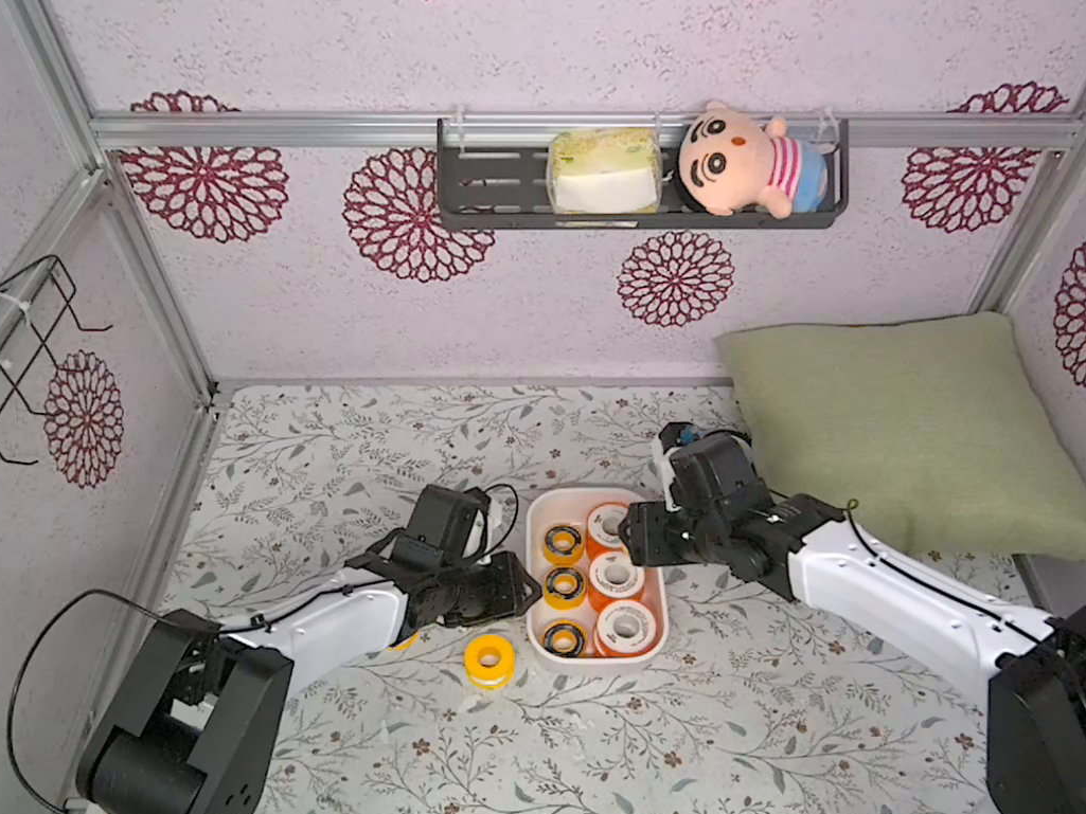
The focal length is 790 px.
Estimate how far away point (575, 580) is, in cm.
99.5
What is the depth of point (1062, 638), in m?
0.490
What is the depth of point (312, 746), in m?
0.884
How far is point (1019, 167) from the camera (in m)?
1.028
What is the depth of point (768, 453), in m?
1.048
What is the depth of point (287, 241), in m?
1.086
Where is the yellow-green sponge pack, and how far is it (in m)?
(591, 172), 0.924 m
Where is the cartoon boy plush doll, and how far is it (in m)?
(727, 162), 0.859 m
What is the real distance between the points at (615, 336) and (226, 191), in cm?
58.3
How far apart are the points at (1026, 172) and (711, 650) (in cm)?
74.5
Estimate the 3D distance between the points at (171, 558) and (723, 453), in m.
0.768
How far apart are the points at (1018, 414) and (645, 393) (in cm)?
50.4
